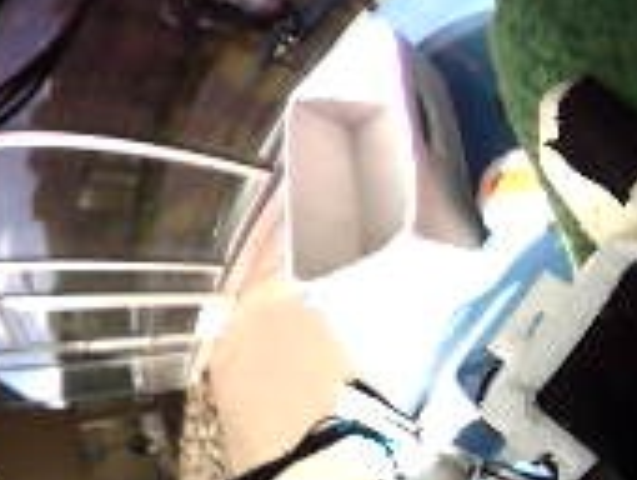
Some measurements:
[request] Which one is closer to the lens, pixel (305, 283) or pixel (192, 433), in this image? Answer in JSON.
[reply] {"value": "pixel (305, 283)"}
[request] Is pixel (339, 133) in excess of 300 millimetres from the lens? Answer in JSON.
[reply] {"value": true}
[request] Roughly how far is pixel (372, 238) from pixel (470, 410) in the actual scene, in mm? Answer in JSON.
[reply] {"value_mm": 335}
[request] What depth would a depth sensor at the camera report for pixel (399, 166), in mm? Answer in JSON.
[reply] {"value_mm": 481}
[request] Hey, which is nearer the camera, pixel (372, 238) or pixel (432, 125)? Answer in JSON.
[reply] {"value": "pixel (432, 125)"}
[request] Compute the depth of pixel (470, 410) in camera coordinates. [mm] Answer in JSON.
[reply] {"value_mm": 324}
